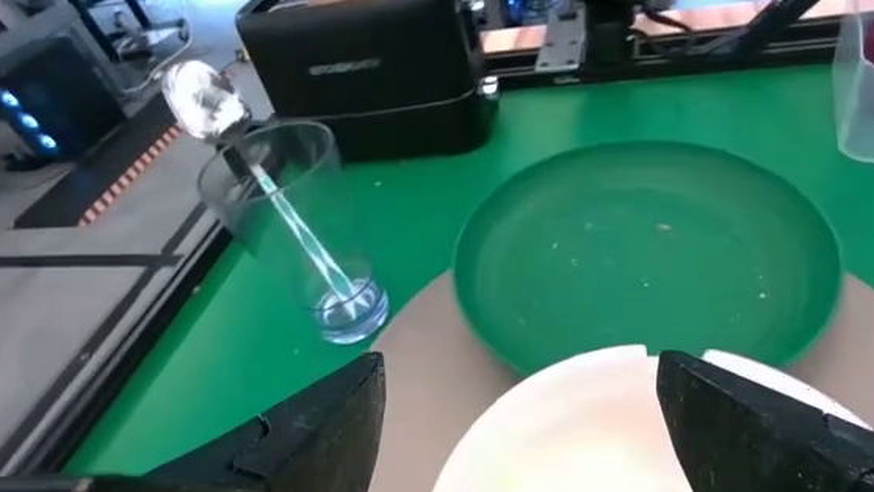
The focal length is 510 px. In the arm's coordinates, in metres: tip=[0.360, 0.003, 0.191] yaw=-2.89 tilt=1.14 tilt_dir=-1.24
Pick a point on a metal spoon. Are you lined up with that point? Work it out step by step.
Metal spoon: pixel (202, 97)
Going straight down, the gripper lands: below the picture
Offset right in the picture ≈ -0.194 m
Offset up in the picture ≈ 0.251 m
Picture right, in the arm's axes = (cos(yaw), sin(yaw)) = (cos(-2.89), sin(-2.89)) = (-0.969, -0.249)
Picture up, in the arm's axes = (-sin(yaw), cos(yaw)) = (0.249, -0.969)
Move = offset right × picture right + offset up × picture up = -0.194 × (-0.969, -0.249) + 0.251 × (0.249, -0.969) = (0.250, -0.195) m
Target = tip + move = (0.360, 0.003) + (0.250, -0.195) = (0.610, -0.192) m
Length of the move = √(0.250² + (-0.195)²) = 0.317 m
Lined up (within 0.02 m)? 0.317 ≥ 0.02, so no
